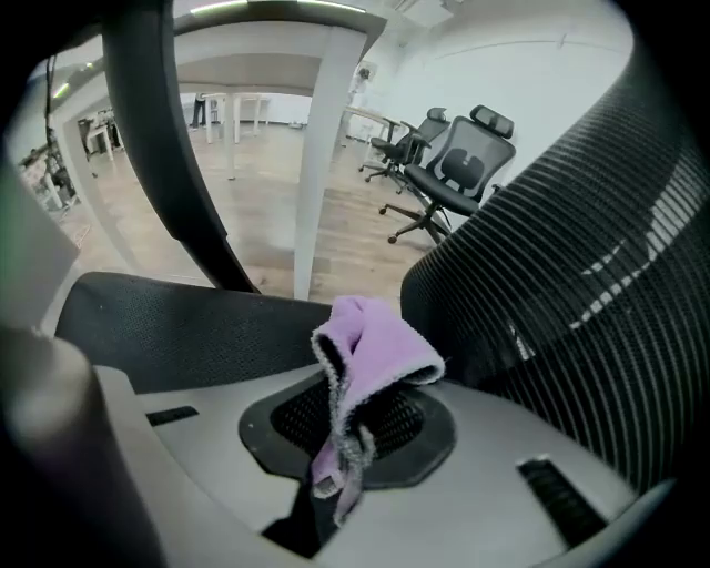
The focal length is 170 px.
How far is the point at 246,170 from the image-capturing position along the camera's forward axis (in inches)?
48.88

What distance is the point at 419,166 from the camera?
0.951m

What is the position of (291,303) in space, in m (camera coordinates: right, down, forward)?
(-0.058, 0.019, 0.144)

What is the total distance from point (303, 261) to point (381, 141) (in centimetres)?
200.4

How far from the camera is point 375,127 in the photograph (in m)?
2.672

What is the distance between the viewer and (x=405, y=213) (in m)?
1.228

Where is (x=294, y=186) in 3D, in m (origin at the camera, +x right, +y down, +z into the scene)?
(-0.506, -0.783, 1.231)

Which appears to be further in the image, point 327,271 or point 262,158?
point 262,158

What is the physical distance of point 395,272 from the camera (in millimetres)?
939

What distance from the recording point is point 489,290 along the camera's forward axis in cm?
6.3

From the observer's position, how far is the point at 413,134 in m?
0.796

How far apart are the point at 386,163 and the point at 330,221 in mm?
1372

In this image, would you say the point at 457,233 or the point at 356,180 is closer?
the point at 457,233

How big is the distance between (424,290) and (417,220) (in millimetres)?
1168

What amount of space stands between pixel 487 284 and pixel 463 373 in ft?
0.154

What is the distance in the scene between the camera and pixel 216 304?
0.117 metres

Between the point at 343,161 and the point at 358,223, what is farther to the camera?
the point at 343,161
